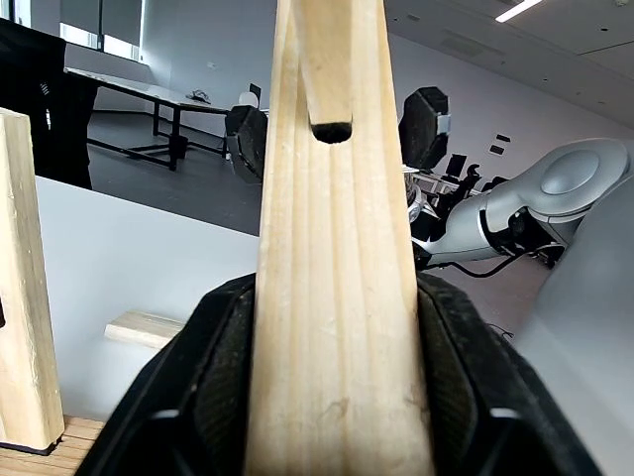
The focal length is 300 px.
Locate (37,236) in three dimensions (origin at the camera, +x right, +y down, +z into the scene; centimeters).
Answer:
(-17.3, -1.3, 17.9)

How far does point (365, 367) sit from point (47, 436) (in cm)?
25.7

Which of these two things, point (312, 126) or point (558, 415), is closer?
point (558, 415)

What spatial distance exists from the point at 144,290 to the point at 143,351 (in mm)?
111

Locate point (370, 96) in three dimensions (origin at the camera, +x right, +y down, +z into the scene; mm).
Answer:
(14, -52, 97)

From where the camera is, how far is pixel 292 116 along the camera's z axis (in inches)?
3.76

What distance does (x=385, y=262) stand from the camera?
0.08 meters

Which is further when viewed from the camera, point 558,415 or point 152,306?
point 152,306

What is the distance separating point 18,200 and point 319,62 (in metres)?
0.19

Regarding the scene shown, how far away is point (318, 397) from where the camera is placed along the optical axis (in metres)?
0.07

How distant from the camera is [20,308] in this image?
174 millimetres

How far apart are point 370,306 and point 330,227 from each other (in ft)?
0.08

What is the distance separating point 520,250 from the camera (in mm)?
334

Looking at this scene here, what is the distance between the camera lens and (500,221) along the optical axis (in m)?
0.33

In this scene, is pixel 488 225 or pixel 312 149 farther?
pixel 488 225

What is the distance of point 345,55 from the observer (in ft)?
0.24

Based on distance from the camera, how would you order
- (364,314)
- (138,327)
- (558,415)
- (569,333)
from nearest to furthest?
(558,415) < (364,314) < (569,333) < (138,327)

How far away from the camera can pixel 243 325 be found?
2.85 inches

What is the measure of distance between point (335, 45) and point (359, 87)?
0.03 m

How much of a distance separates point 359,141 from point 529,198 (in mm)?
293

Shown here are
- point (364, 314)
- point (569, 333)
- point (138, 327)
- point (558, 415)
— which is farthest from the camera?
point (138, 327)

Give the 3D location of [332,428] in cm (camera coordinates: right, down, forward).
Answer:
(0.1, 3.9, 6.8)

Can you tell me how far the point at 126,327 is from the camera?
332mm
